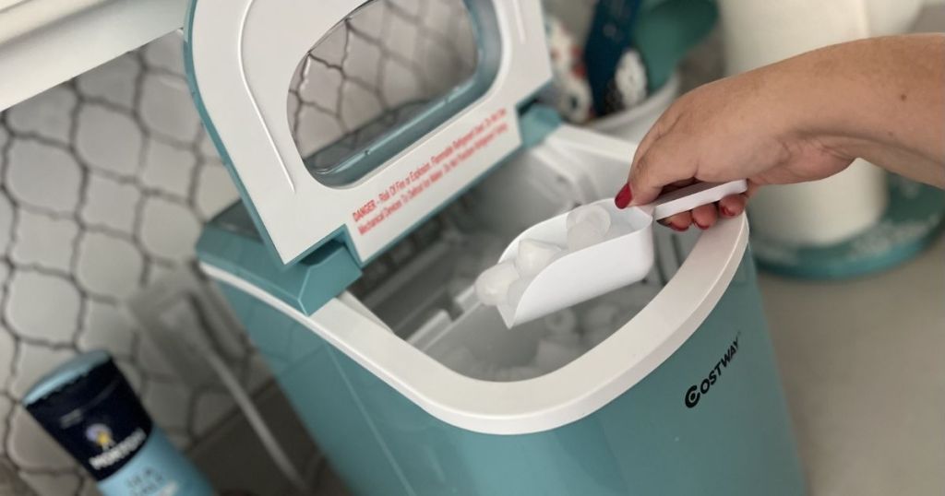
Input: distance from camera to the point at (592, 144)?
Output: 79.6 cm
Input: Give the depth of the warning label located at (429, 173) relative to the camera.
Output: 74.8 cm
Input: How far would I have to move to get from the white paper towel roll located at (821, 206) to the warning label located at (429, 173) in a straight line?
Output: 41.5 cm
Input: Farther one, the white ice scoop located at (604, 254) or the white paper towel roll located at (821, 206)?
Output: the white paper towel roll
Input: In terms of distance to the camera, which is greater: the scoop handle located at (695, 196) or the point at (774, 5)?
Output: the point at (774, 5)
